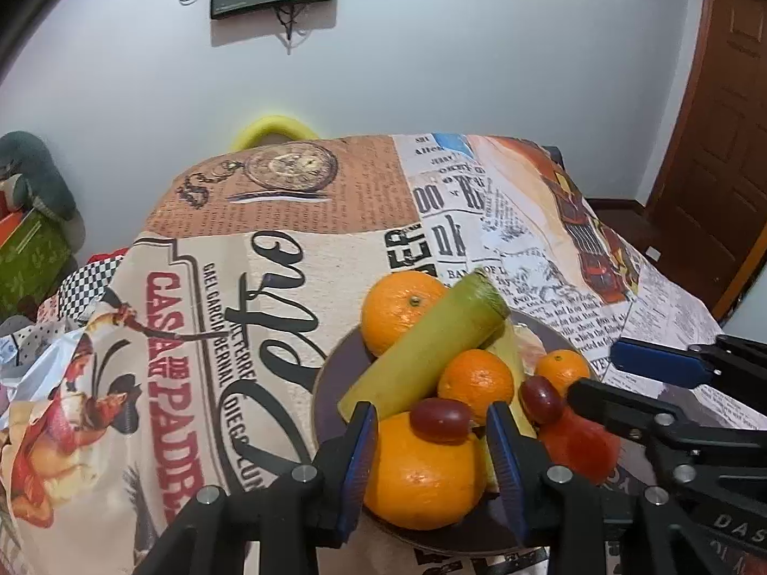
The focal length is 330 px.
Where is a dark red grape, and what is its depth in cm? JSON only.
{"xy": [437, 420], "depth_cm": 13.8}
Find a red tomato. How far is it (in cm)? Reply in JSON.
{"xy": [576, 442], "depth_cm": 15.1}
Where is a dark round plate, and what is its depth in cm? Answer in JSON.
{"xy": [482, 532], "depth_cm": 14.7}
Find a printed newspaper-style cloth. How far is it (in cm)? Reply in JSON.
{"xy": [250, 270], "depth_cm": 27.9}
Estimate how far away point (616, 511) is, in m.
0.062
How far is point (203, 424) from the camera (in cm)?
18.1
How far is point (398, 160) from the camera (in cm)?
43.4
